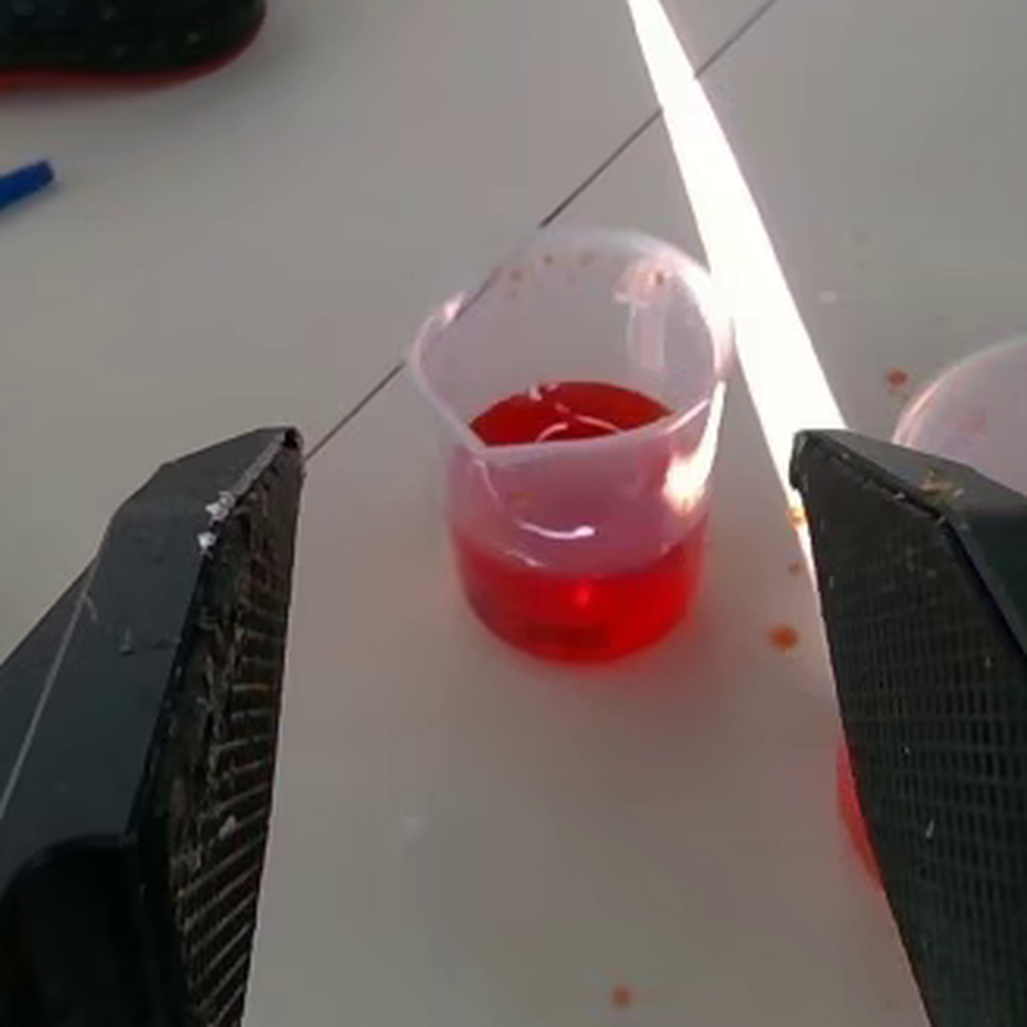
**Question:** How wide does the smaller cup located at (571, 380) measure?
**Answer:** 6.7 centimetres

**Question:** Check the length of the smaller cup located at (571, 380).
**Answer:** 10.7 centimetres

